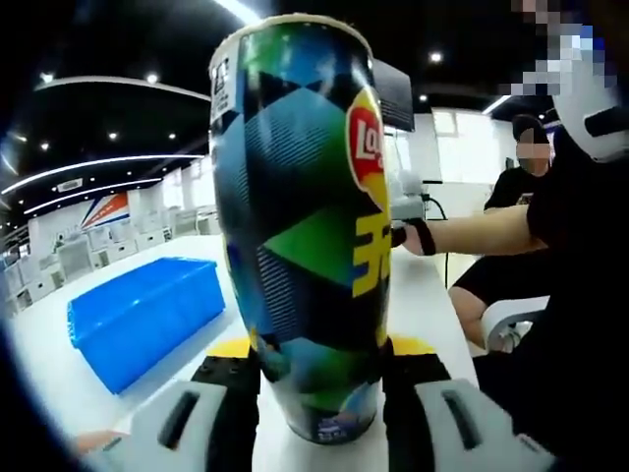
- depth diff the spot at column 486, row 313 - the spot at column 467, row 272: -37.9 cm
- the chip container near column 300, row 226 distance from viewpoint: 5.1 cm
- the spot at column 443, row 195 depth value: 374.5 cm
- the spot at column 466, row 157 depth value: 341.4 cm
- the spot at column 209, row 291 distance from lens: 24.4 cm
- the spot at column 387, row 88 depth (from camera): 77.5 cm
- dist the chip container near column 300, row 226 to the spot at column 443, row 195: 459.4 cm
